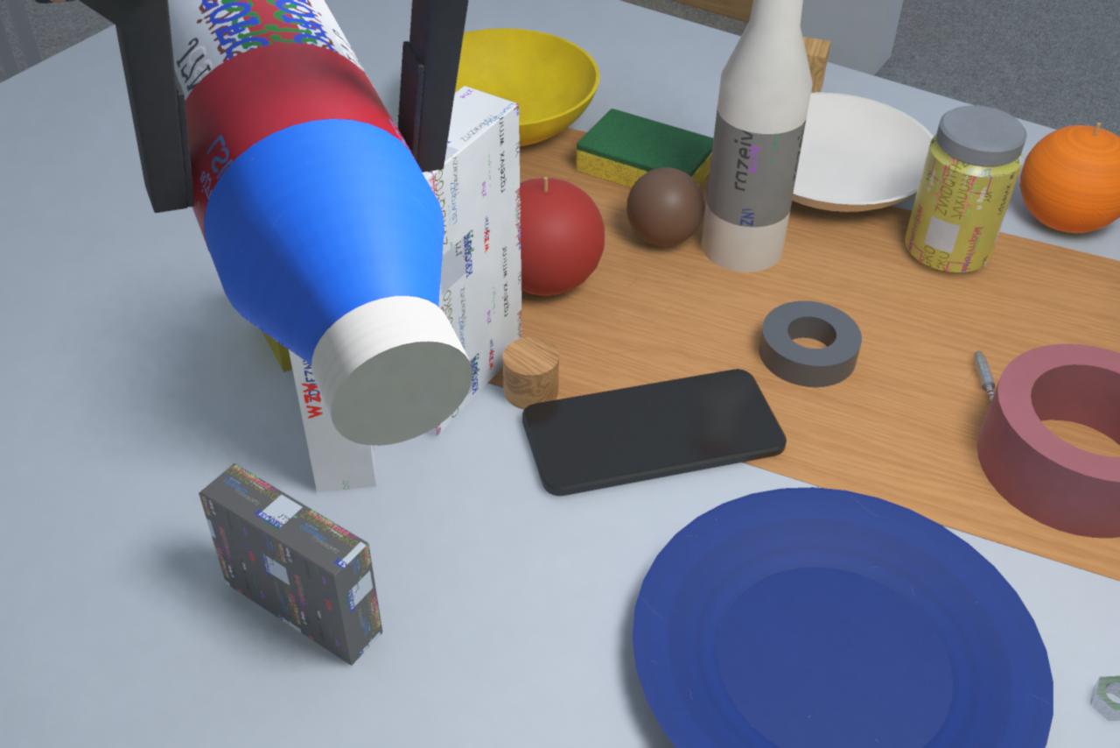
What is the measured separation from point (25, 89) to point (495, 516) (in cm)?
63.7

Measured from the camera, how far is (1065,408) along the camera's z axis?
0.738 meters

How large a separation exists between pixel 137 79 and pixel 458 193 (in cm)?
40.6

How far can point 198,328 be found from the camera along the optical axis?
800mm

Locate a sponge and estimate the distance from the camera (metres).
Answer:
[640, 149], 0.918 metres

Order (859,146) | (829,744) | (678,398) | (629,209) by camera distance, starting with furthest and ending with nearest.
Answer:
(859,146) > (629,209) > (678,398) > (829,744)

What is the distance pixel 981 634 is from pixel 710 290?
314 millimetres

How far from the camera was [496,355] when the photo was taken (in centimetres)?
75.9

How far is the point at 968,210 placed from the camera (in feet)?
2.649

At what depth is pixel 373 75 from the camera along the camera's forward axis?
41.27 inches

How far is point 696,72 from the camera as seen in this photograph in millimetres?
1059

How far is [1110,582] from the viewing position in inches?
25.80

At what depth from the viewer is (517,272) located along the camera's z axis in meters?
0.741

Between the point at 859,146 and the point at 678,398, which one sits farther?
the point at 859,146

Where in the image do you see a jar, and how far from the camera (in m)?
[965, 188], 0.797 m

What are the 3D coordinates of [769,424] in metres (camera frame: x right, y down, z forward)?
(0.129, 0.031, 0.728)

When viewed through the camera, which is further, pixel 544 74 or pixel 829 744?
pixel 544 74

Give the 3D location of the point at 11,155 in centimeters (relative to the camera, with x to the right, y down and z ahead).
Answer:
(-44.1, -17.6, 95.0)

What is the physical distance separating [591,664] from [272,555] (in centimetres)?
17.3
